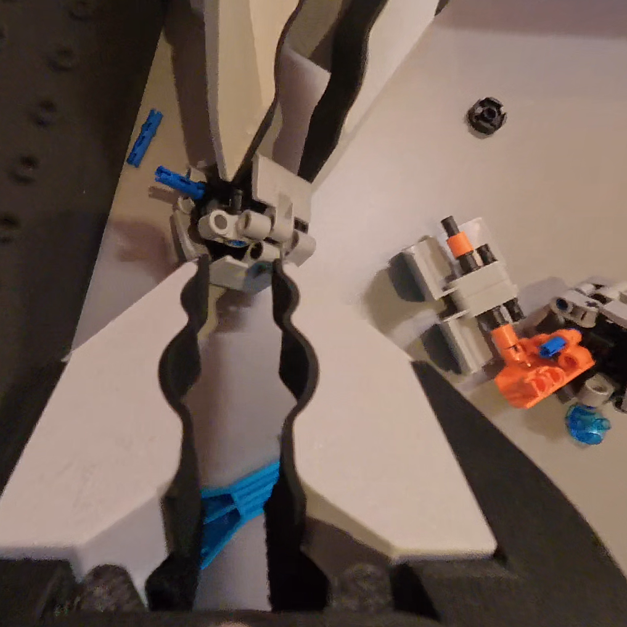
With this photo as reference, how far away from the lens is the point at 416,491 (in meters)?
0.073

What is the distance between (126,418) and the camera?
0.254ft

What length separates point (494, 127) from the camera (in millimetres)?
235

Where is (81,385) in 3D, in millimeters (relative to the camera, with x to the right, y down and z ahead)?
(-42, 13, 82)

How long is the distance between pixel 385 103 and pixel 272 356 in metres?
0.124

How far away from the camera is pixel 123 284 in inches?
6.78

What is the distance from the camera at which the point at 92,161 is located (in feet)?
0.529

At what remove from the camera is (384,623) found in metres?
0.054

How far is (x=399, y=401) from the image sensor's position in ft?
0.290

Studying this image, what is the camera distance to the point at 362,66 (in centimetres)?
14.9

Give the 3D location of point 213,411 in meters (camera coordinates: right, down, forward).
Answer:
(-0.038, 0.035, 0.174)

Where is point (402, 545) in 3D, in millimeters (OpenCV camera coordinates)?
(10, 30, 66)

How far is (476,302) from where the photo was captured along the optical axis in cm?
20.3
